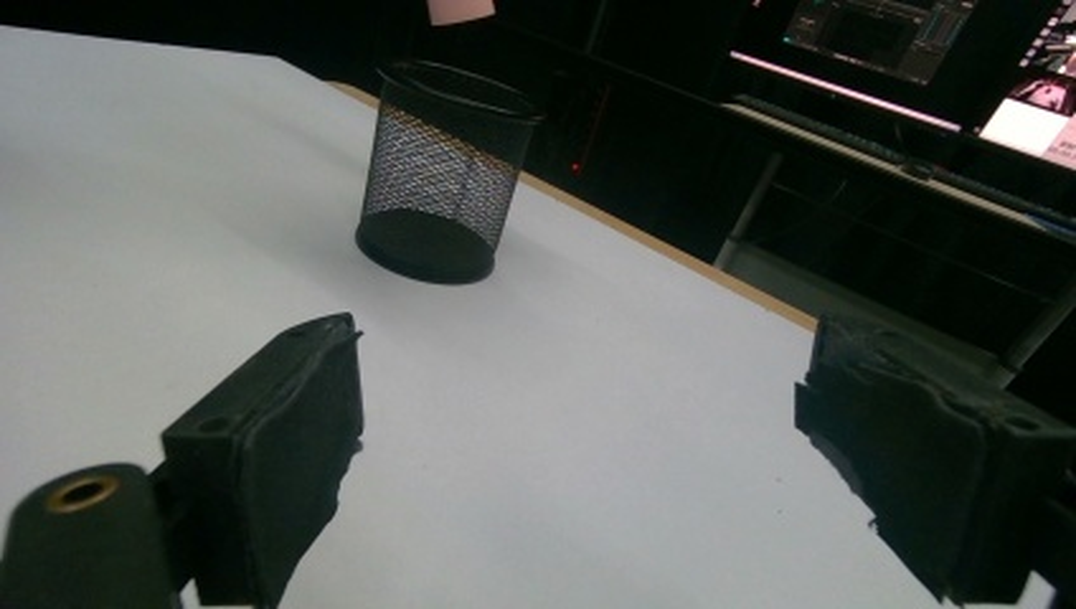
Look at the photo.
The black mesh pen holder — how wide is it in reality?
2.9 in

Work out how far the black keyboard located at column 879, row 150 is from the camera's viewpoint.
51.6 in

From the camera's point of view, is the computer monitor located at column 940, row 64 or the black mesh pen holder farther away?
The computer monitor

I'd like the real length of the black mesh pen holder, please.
4.9 in

